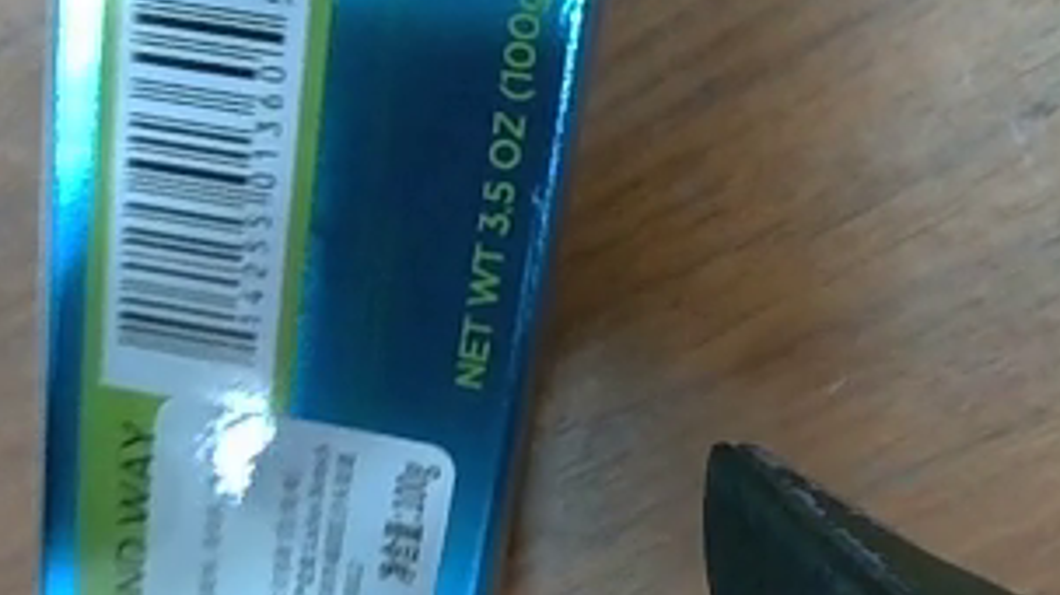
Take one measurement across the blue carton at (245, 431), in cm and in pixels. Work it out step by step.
Real size: about 4.7 cm
Endpoints: (47, 424), (519, 443)
Apparent size = sqrt((519 - 47)^2 + (443 - 424)^2) = 472 px
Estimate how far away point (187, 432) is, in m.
0.135
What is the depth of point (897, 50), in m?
0.150
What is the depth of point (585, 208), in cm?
16.2
